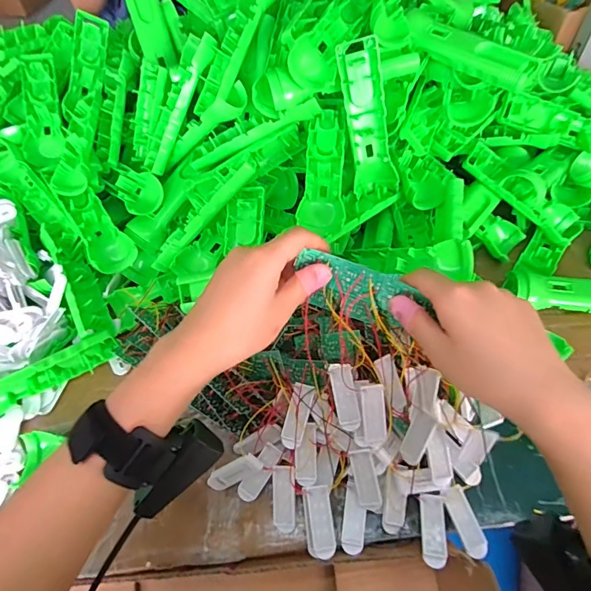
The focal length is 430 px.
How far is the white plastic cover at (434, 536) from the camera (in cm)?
38.1
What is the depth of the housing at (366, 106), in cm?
46.6
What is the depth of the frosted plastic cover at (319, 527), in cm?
38.6
